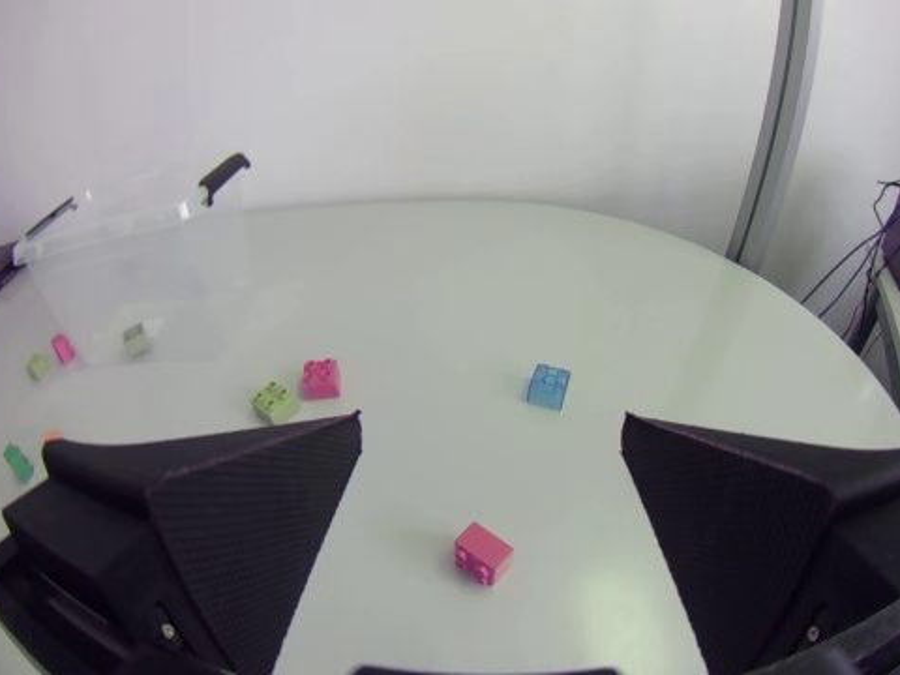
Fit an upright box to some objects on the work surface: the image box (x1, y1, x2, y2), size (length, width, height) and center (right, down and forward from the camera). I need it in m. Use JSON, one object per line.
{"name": "blue toy brick", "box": [527, 364, 570, 411], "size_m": [0.031, 0.029, 0.020], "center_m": [0.086, 0.046, 0.365]}

